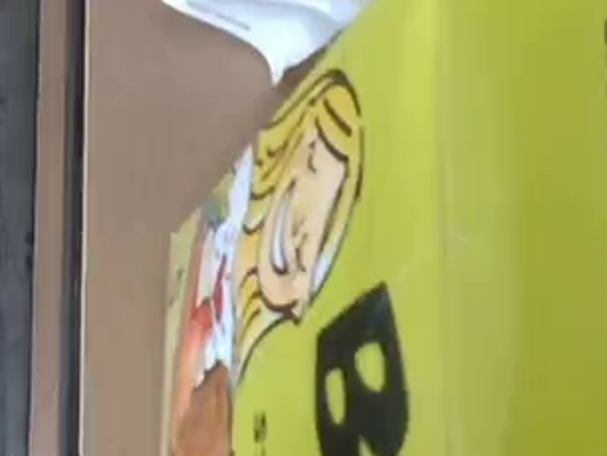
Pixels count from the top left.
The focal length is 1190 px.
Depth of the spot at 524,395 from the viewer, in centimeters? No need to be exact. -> 12 centimeters
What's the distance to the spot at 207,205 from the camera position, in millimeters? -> 239 millimeters
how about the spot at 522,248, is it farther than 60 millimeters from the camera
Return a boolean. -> true
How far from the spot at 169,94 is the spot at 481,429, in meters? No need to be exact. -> 0.18 meters
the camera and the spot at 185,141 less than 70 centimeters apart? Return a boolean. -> true
